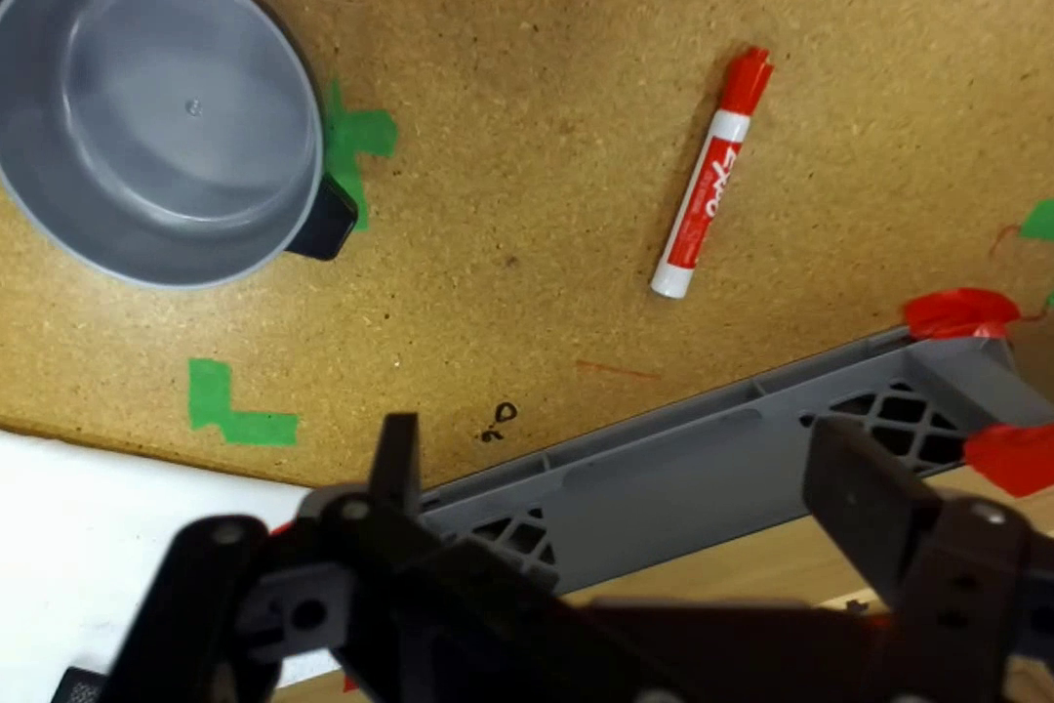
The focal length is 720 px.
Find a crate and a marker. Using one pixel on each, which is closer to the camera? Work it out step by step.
Crate: at (688, 489), depth ≈ 38.5 cm
Marker: at (712, 181), depth ≈ 34.0 cm
Compare the depths: 34.0 < 38.5
Closer: marker
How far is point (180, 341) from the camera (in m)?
0.375
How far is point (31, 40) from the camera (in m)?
0.272
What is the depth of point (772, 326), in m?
0.406
